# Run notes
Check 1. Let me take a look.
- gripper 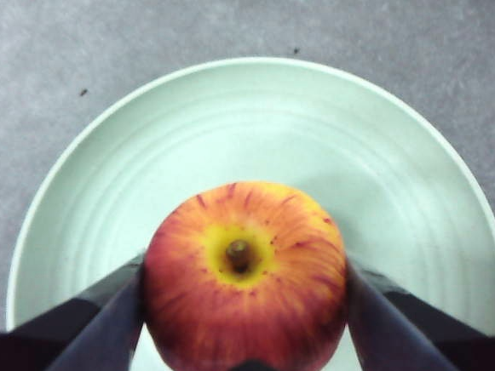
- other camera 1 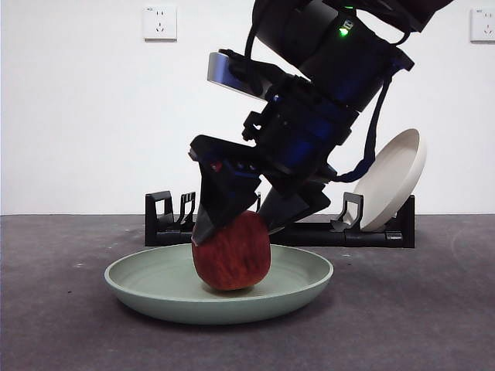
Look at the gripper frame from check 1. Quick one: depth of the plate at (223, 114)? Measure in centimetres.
20.2
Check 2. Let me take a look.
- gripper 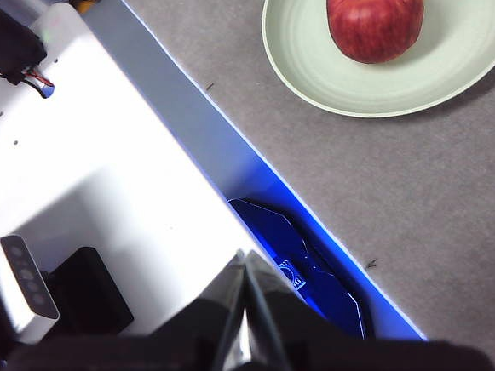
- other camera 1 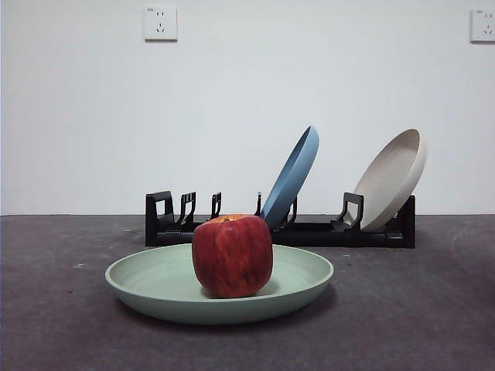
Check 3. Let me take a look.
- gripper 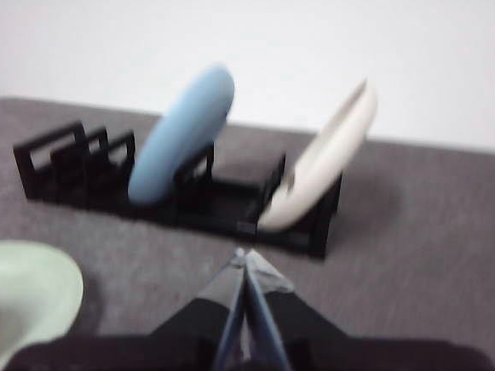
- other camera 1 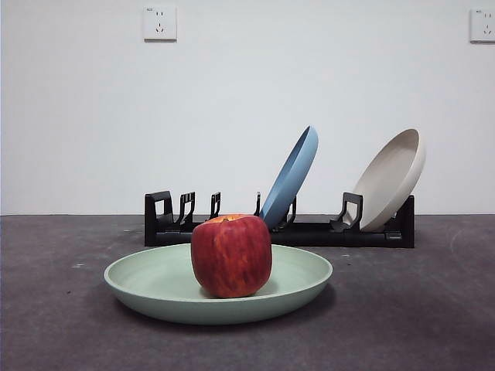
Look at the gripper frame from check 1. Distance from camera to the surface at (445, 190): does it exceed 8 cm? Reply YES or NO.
YES
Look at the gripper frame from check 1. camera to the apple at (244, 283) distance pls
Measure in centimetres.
10.3
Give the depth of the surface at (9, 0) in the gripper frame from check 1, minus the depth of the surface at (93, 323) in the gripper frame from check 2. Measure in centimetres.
-9.8
